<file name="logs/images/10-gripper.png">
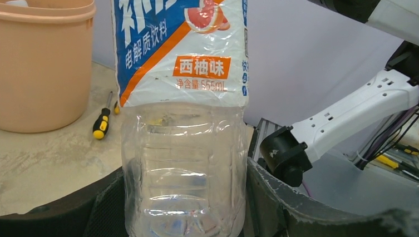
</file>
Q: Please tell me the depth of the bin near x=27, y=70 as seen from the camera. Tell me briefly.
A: About 38.2 centimeters.
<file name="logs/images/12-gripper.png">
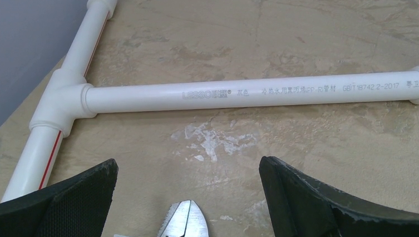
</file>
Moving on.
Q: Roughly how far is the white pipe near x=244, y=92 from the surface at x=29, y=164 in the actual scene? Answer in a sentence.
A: That's roughly 19.0 centimeters.
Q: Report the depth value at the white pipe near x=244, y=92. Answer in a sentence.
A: That's 21.3 centimeters.
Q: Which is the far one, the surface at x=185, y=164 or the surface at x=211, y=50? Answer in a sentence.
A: My answer is the surface at x=211, y=50.
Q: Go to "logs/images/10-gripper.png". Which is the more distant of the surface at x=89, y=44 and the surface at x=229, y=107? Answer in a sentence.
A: It would be the surface at x=89, y=44.
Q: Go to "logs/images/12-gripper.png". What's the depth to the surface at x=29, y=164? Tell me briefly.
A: About 19.1 centimeters from the camera.
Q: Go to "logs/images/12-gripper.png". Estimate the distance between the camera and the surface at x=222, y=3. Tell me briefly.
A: About 33.8 centimeters from the camera.
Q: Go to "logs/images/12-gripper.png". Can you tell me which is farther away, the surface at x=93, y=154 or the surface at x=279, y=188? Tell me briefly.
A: The surface at x=93, y=154.
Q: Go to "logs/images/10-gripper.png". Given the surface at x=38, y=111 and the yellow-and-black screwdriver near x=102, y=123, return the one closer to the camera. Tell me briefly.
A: Looks like the surface at x=38, y=111.
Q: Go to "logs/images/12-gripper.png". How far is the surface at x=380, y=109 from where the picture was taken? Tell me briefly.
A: Estimated at 22.2 centimeters.
